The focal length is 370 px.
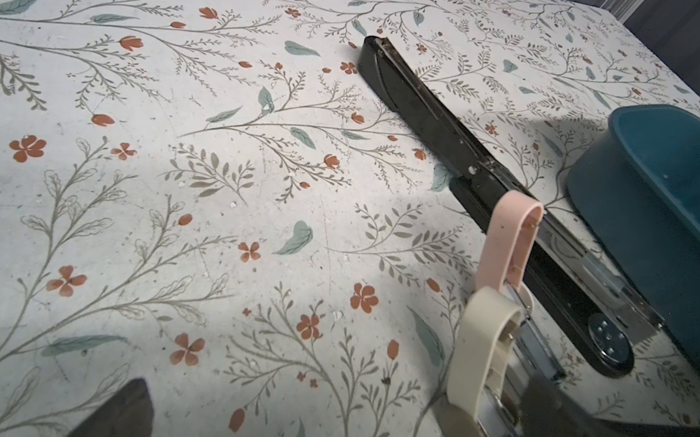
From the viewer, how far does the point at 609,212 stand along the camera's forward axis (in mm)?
296

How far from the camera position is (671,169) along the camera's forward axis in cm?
37.9

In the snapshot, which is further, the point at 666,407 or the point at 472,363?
the point at 666,407

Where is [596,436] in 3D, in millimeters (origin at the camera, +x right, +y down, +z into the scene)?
(46, 38, 77)

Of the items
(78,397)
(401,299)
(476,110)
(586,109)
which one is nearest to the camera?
(78,397)

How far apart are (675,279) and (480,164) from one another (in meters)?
0.147

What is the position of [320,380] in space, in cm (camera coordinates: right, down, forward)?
(-1.5, 7.2, 18.7)

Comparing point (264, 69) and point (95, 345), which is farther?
point (264, 69)

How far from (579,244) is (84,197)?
0.965 feet

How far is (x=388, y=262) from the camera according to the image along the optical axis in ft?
0.768

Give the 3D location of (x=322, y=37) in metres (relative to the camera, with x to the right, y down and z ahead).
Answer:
(-0.027, -0.160, 0.339)

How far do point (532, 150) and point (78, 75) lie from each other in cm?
36.8

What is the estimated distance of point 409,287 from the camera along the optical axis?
23.1 cm

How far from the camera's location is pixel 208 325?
18.1cm

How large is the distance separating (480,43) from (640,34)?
0.501m

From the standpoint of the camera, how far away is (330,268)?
21.9cm

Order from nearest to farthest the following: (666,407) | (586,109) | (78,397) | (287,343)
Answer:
1. (78,397)
2. (287,343)
3. (666,407)
4. (586,109)

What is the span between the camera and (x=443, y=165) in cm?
29.9

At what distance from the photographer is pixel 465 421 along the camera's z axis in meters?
0.181

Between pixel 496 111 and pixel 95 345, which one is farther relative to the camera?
pixel 496 111

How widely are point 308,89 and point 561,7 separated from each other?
1.802 feet

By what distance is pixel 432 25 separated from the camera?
1.397 ft

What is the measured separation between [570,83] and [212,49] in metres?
0.424
